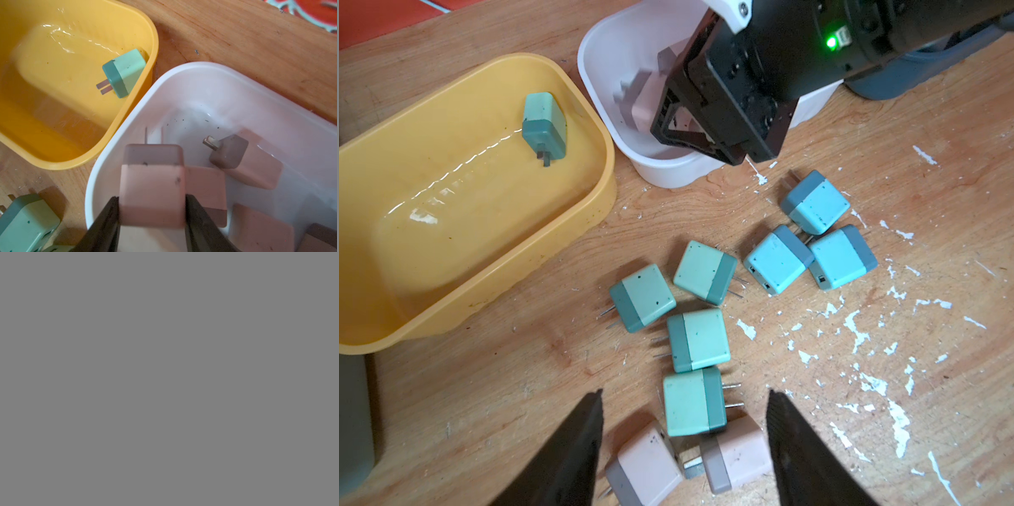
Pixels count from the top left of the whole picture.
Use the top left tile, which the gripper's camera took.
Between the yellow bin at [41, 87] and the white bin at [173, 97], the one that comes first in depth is the white bin.
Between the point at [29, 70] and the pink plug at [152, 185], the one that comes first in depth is the pink plug at [152, 185].
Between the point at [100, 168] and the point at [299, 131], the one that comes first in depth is the point at [100, 168].
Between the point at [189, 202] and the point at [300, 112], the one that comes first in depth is the point at [189, 202].
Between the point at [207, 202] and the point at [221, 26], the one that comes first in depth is the point at [207, 202].
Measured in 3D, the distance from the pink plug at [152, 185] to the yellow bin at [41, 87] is 223 mm.
